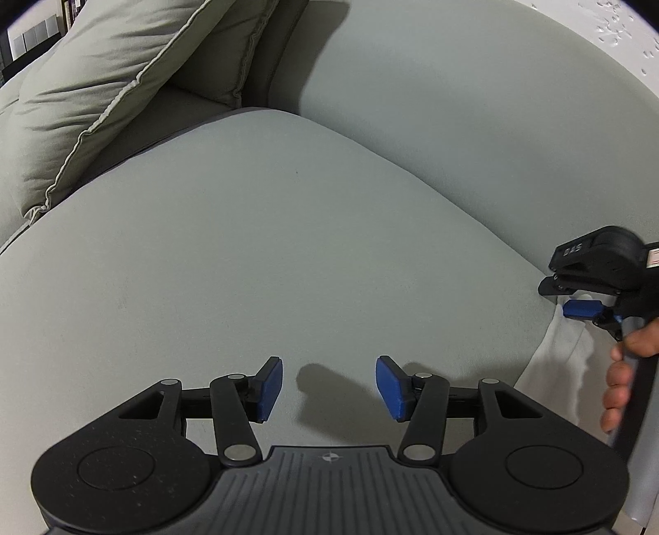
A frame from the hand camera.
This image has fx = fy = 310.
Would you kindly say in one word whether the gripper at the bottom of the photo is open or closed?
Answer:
Open
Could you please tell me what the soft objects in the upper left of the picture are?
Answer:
Grey-green pillows
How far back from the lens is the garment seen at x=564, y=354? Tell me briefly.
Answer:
The depth of the garment seen at x=564, y=354 is 23.9 cm.
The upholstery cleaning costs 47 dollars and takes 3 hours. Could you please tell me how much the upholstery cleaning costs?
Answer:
The upholstery cleaning costs 47 dollars.
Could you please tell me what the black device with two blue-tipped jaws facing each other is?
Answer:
A robotic gripper
